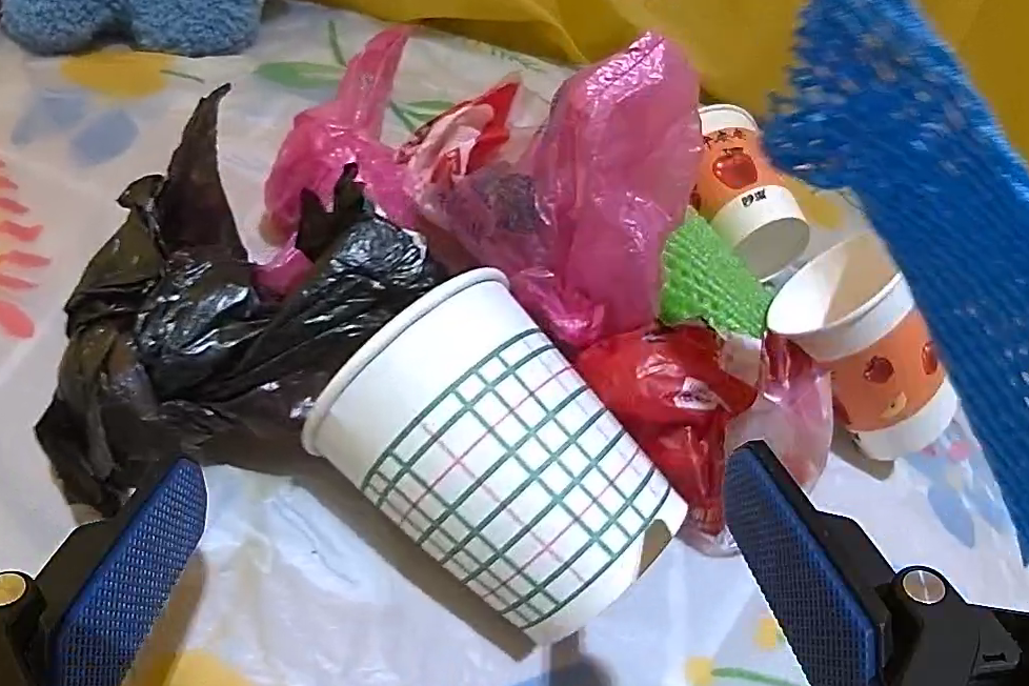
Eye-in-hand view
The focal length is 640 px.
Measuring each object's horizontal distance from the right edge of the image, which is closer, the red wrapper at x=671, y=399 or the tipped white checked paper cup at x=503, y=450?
The red wrapper
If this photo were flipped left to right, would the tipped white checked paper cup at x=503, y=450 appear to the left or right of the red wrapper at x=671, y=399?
Right
